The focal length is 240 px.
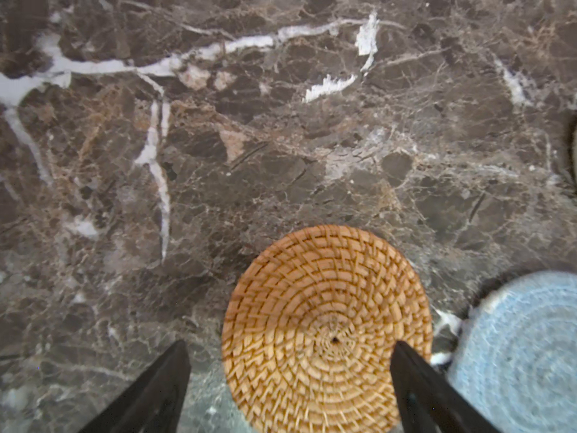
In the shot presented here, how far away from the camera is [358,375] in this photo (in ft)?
0.398

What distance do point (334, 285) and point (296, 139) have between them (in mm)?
71

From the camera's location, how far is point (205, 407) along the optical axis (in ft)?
0.394

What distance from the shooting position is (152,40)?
4.59 inches

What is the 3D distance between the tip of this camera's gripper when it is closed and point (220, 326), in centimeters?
4.2

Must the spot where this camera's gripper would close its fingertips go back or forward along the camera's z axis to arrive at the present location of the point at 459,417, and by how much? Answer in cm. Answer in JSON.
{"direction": "back", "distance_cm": 3.4}

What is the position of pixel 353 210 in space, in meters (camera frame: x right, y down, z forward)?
(0.033, -0.003, 0.125)

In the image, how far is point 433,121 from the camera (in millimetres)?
128

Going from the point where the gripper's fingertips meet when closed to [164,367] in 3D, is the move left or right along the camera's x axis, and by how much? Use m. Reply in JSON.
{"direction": "left", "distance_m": 0.038}

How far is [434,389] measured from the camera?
69 millimetres

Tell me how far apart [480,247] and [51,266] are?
0.215 metres

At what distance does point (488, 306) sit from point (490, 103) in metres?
0.101

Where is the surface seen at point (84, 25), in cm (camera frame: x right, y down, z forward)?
(-9.6, -8.4, 11.4)

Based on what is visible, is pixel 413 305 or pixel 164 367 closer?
pixel 164 367

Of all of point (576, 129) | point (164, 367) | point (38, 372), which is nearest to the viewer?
point (164, 367)

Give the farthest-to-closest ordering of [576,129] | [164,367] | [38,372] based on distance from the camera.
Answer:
1. [576,129]
2. [38,372]
3. [164,367]

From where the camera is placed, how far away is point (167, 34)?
11.7 cm

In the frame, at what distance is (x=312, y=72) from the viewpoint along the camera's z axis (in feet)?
0.403

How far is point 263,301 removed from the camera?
0.116 m

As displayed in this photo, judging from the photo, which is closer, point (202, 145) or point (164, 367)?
point (164, 367)

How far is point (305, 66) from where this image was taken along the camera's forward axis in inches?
4.83

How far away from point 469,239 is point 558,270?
55 mm

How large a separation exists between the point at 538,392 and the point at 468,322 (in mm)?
53

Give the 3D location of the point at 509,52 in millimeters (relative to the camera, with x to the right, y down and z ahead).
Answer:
(120, -83, 132)

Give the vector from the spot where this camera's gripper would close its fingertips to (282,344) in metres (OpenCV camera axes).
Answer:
(-0.002, 0.007, 0.023)

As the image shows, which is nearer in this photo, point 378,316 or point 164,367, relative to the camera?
point 164,367

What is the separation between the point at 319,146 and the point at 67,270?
133 millimetres
